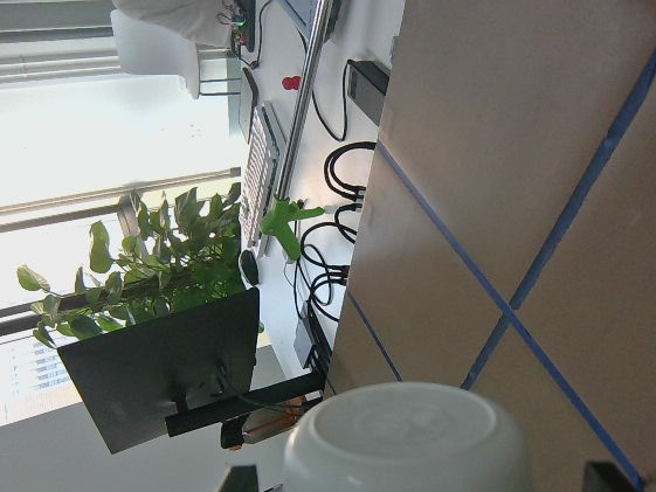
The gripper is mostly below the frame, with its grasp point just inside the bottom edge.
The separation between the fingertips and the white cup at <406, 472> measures 4.6 cm.
